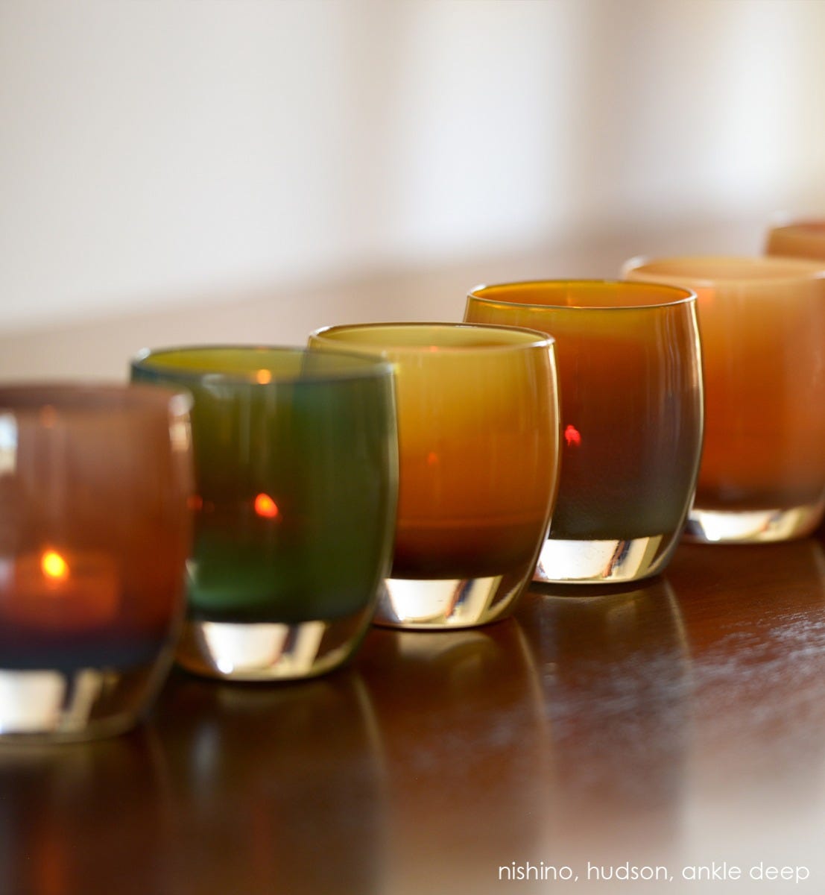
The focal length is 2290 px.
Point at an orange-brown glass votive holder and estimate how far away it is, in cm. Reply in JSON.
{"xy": [464, 465], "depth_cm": 64.9}
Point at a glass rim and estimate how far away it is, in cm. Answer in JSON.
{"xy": [250, 375], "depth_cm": 59.5}
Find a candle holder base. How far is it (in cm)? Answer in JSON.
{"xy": [269, 648], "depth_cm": 61.5}
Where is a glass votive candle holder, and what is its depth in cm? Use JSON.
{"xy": [282, 504], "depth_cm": 59.5}
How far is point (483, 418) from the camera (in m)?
0.647
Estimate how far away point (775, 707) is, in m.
0.627
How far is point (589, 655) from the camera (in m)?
0.663
